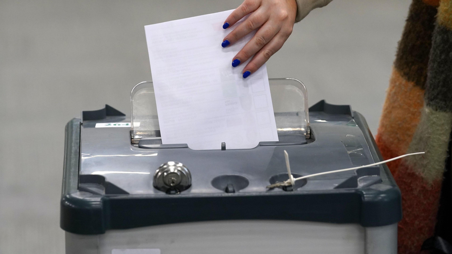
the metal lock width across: 46 mm
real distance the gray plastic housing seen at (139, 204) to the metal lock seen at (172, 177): 51 mm
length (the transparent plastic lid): 265 mm
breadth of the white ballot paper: 183 mm
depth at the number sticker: 1146 mm
